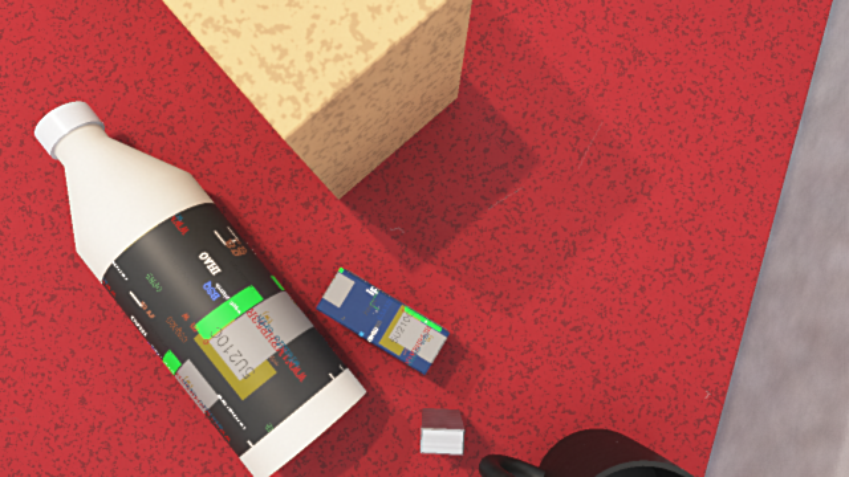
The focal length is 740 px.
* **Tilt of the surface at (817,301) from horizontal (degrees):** 90°
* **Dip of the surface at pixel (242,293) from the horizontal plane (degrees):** 40°
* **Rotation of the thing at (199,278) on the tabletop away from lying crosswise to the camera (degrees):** 50°
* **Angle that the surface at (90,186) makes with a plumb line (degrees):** 63°
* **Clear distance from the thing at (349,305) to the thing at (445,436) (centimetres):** 2.1 cm
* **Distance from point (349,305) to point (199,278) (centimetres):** 7.2 cm
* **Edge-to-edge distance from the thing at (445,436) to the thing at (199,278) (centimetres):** 3.0 cm
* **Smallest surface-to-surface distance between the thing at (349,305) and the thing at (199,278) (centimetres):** 0.7 cm
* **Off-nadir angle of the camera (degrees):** 5°
